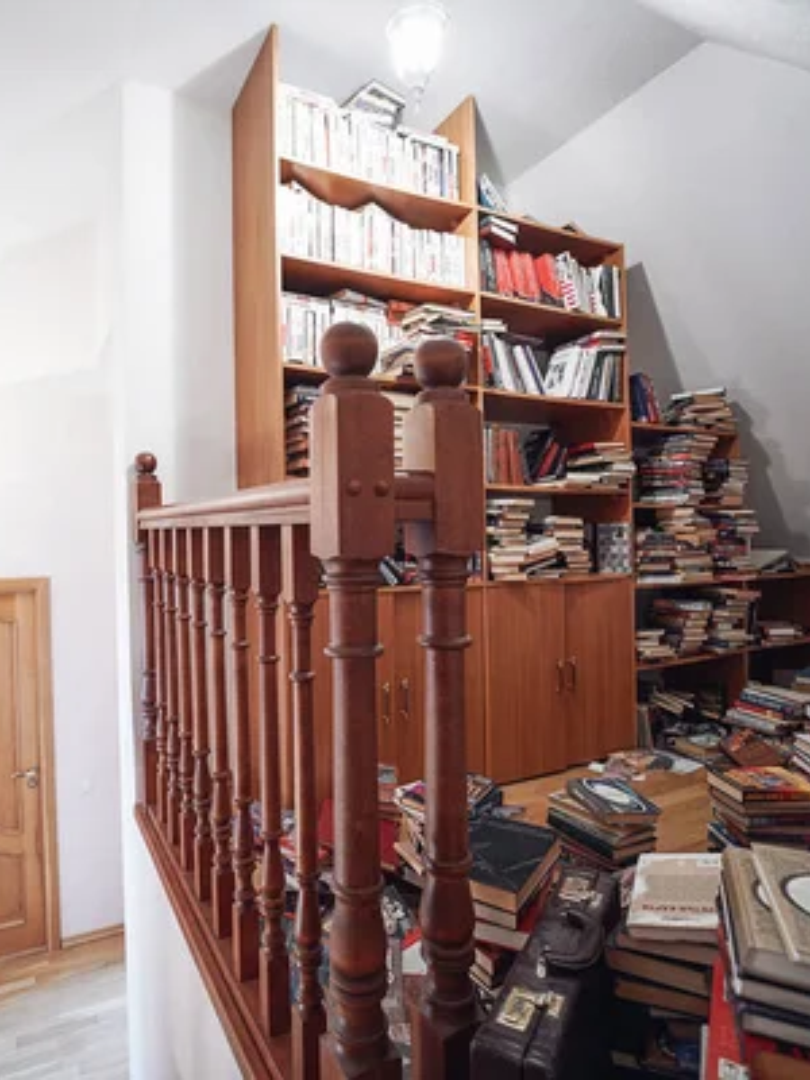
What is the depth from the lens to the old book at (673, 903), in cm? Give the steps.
Edges: (627, 898), (719, 898)
Actual size across the view ~ 13.2 cm
Size in the image = 719 - 627 = 92 px
Focal length ~ 620 px
Depth = focal length * actual size / size in the image = 620 * 13.2 / 92 = 89.0 cm
